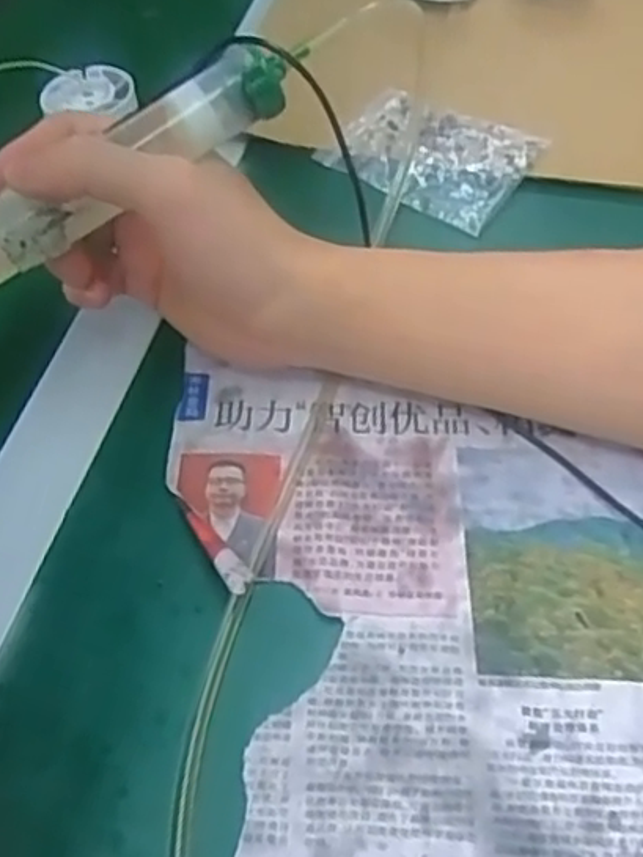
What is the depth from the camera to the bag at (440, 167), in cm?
48.2
